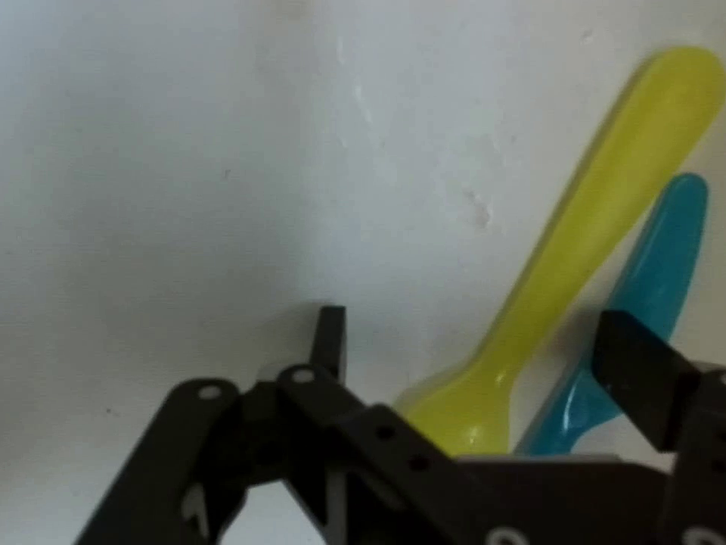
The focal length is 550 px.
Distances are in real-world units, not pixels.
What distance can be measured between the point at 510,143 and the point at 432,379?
0.073m

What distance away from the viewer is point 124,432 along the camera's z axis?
0.174 metres

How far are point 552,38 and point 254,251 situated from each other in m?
0.099

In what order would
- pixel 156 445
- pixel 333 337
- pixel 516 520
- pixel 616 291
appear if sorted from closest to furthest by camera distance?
pixel 516 520, pixel 156 445, pixel 333 337, pixel 616 291

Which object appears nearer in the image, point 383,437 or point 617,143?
point 383,437

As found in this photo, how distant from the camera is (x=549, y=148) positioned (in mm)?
153

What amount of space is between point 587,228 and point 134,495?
129 mm

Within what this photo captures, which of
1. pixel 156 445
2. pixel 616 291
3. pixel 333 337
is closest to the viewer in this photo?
pixel 156 445

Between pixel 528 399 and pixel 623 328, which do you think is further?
pixel 528 399

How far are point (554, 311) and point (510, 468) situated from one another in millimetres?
78

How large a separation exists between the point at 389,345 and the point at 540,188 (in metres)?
0.063

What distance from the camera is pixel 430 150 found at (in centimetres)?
15.3

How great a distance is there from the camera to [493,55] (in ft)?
0.483

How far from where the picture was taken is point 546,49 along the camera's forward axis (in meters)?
0.147

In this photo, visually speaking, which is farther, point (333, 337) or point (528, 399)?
point (528, 399)

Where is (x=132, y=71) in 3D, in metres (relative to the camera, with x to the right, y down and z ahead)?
(-0.061, -0.054, 0.148)

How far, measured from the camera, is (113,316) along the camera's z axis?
0.541ft

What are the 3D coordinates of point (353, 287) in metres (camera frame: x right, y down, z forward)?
(-0.003, 0.004, 0.163)

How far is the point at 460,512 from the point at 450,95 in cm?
11.1

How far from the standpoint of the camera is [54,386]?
0.559 feet

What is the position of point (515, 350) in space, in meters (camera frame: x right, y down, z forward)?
(0.045, 0.023, 0.164)

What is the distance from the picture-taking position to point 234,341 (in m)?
0.167

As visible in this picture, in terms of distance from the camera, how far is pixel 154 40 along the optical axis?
147 mm
